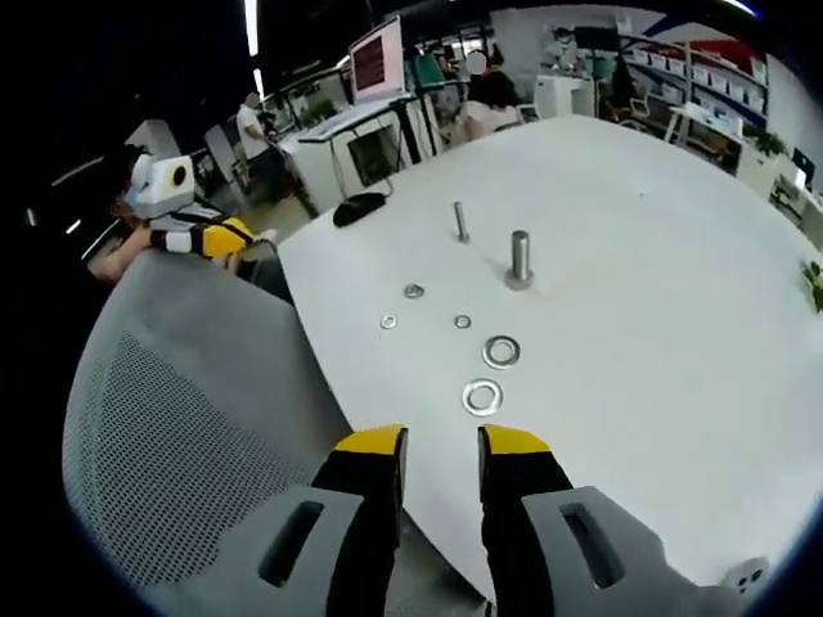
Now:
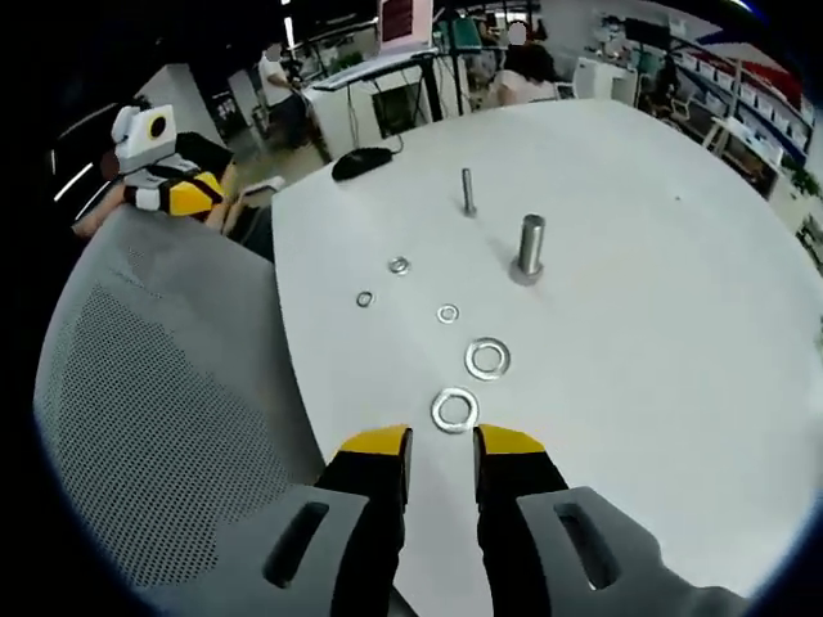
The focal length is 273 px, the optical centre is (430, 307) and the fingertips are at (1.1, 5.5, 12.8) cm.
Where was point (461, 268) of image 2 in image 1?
[465, 285]
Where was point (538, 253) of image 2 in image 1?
[527, 262]
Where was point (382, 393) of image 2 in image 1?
[418, 395]
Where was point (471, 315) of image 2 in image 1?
[481, 320]
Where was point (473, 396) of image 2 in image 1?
[495, 383]
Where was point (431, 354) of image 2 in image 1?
[454, 356]
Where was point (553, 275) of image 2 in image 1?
[545, 279]
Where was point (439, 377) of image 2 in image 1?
[463, 373]
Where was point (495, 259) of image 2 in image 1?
[492, 272]
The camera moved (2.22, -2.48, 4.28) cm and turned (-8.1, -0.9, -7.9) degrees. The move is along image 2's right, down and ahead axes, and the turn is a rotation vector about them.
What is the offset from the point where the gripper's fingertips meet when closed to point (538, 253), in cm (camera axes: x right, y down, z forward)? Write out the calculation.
Same point in image 1: (527, 262)
Lens distortion: small
Without the rotation = (527, 262) rotated by (8.1, 0.9, 7.9) degrees = (543, 236)
Parallax in y = 236 − 253 = -17 px
Pixels from centre = 236 − 307 = -71 px
Depth = (focal length × move down − pixels from centre × move ahead) / parallax = (273 × (-2.48) − (-71) × 4.28) / (-17) = (-677.04 − (-303.88)) / (-17) = -373.16 / (-17) = 22.0 cm
Right of the camera ≈ 9.3 cm
Down from the camera ≈ -4.6 cm
Offset = (right, down, depth) − fingertips = (9.3, -4.6, 22.0) − (1.1, 5.5, 12.8) = (8.2, -10.1, 9.2) cm
Would closing now pinch that exact spot? no
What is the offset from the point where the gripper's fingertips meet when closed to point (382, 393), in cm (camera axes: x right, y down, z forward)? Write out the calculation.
Same point in image 1: (418, 395)
Lens distortion: small
Without the rotation = (418, 395) rotated by (8.1, 0.9, 7.9) degrees = (414, 352)
Parallax in y = 352 − 393 = -41 px
Pixels from centre = 352 − 307 = 45 px
Depth = (focal length × move down − pixels from centre × move ahead) / parallax = (273 × (-2.48) − 45 × 4.28) / (-41) = (-677.04 − 192.6) / (-41) = -869.64 / (-41) = 21.2 cm
Right of the camera ≈ -3.9 cm
Down from the camera ≈ 7.1 cm
Offset = (right, down, depth) − fingertips = (-3.9, 7.1, 21.2) − (1.1, 5.5, 12.8) = (-5.0, 1.6, 8.4) cm
Would closing now pinch that exact spot? no
